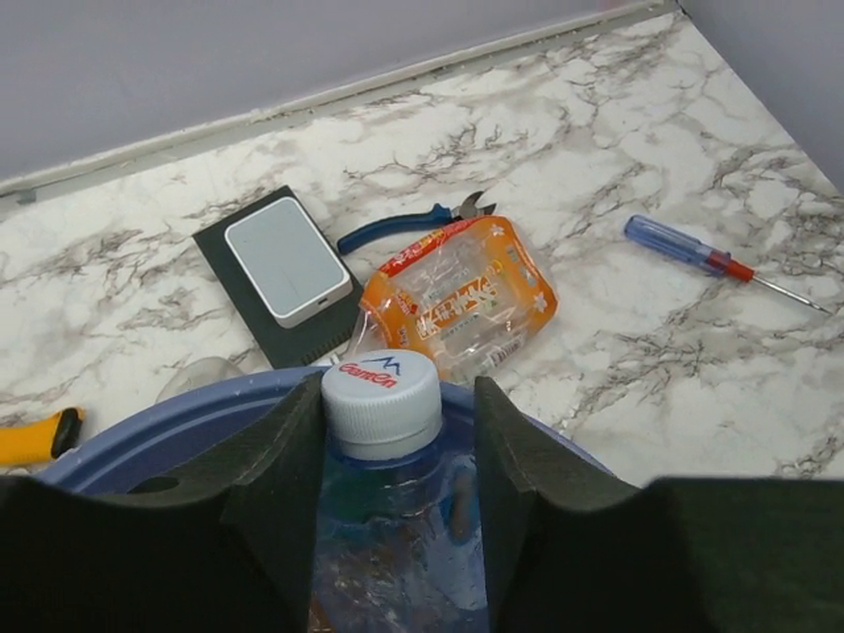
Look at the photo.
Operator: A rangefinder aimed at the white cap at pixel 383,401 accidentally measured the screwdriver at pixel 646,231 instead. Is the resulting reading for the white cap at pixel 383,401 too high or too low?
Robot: too high
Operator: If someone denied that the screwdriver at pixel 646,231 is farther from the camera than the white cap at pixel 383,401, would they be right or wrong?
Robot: wrong
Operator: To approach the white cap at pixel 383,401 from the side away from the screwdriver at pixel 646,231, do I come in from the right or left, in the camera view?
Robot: left
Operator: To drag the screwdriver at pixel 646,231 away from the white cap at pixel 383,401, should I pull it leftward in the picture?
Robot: no
